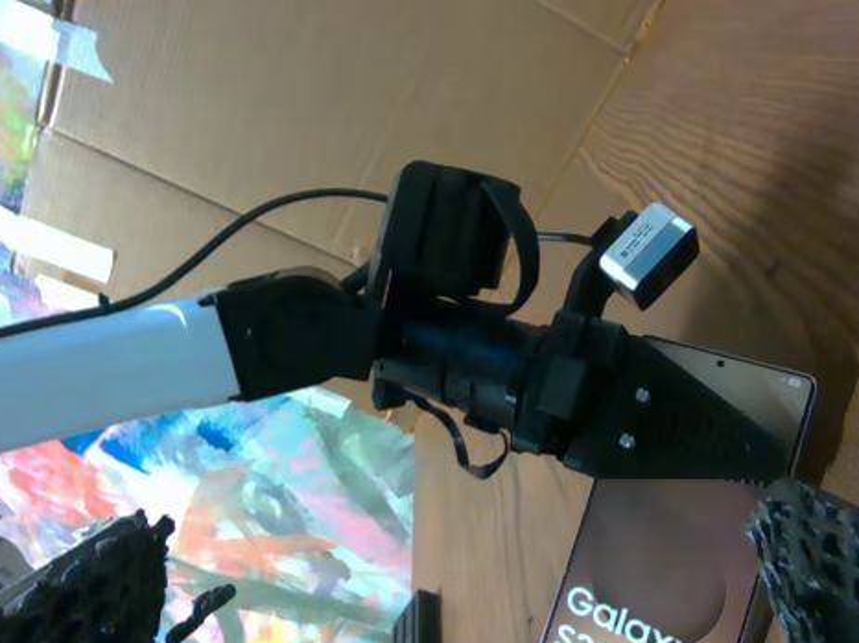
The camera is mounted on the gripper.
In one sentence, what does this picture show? A black and pale robot arm extends over a wooden surface towards a dark item marked "Galaxy", with cardboard and colourful painted sheets nearby.
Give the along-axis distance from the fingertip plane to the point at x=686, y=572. 119 millimetres
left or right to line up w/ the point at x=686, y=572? Right
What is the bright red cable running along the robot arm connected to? The cable is black, not red.
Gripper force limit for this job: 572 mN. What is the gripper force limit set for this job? The gripper force limit is 572 mN.
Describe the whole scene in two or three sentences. A robot arm with a pale tube, black joints and a small silver-and-black module reaches over a wooden surface. Beneath its tip is a dark rectangular item printed with the word "Galaxy", which looks like a phone or its box. Brown cardboard and colourful painted sheets lie to the left, and dark, rough-textured gripper parts show at the bottom corners.
